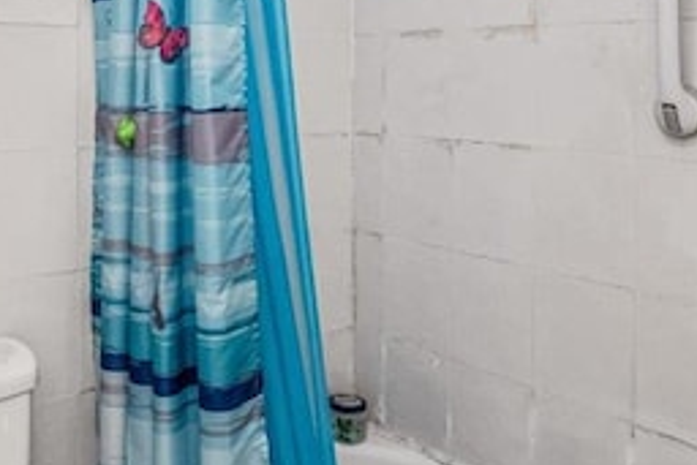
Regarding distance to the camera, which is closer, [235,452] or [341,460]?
[235,452]

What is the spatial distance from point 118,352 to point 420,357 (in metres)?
0.77

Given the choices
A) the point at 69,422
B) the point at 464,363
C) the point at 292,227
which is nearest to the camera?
the point at 292,227

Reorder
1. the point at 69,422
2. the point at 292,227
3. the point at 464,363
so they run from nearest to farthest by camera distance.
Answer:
the point at 292,227 → the point at 69,422 → the point at 464,363

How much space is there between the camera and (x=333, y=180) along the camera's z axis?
6.73 feet

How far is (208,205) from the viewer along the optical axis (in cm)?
129

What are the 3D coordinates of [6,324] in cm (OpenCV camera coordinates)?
(-65, 18, 150)

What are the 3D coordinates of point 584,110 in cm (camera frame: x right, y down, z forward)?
(42, -24, 164)

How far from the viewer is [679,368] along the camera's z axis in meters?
1.60

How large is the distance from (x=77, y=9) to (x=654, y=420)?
1.28 m

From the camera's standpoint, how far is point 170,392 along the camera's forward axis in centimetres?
141

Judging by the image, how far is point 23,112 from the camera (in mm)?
1468

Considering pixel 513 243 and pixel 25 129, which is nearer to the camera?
pixel 25 129

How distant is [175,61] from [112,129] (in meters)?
0.21

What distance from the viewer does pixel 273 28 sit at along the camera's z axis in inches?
50.4

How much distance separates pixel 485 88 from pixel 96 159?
2.69ft

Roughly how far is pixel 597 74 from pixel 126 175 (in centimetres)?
88

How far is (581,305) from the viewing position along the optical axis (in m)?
1.71

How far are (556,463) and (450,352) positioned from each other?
0.29 m

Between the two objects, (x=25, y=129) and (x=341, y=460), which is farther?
(x=341, y=460)

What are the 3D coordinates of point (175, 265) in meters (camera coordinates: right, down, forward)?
(-0.30, 0.06, 1.40)

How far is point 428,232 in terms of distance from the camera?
1944 millimetres
